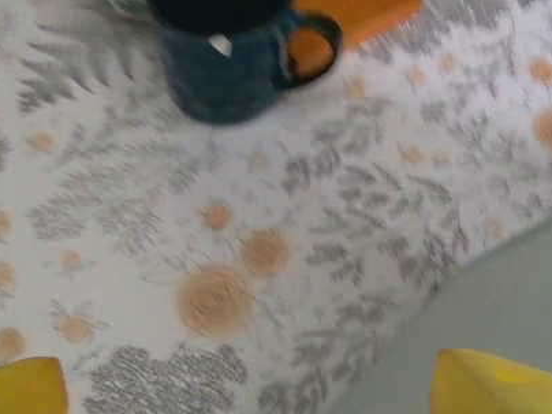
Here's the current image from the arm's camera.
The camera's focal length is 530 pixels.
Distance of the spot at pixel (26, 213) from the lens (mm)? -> 323mm.
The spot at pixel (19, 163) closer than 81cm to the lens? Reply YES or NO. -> YES
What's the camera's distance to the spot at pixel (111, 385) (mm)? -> Close to 279mm.
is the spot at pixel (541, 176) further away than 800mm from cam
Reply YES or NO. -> NO
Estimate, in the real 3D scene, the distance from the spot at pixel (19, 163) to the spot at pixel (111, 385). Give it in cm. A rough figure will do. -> It comes to 16cm.
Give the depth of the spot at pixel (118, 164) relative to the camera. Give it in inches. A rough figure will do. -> Roughly 13in from the viewpoint.
